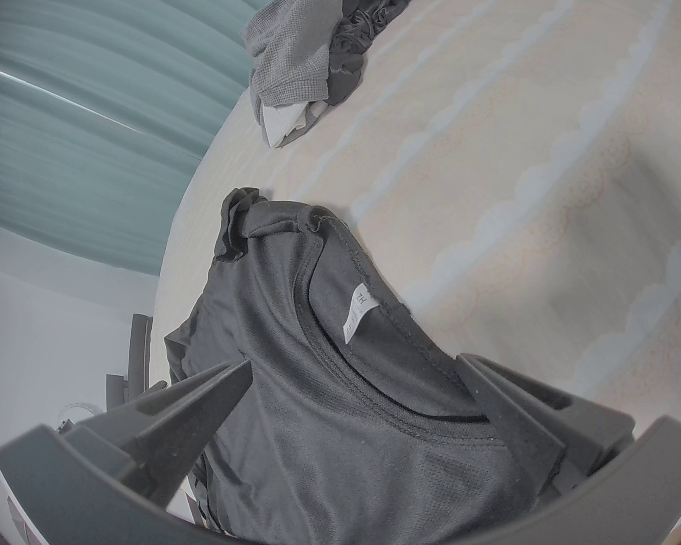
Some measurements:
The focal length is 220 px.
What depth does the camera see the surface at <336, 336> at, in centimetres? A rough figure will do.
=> About 14 cm.
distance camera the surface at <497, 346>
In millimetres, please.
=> About 84 mm.
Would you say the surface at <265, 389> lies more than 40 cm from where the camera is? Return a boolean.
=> False
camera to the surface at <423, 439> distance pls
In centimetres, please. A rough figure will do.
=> About 9 cm.
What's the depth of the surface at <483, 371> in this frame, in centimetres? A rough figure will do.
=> About 7 cm.
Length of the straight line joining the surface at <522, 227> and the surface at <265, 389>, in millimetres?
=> About 218 mm.
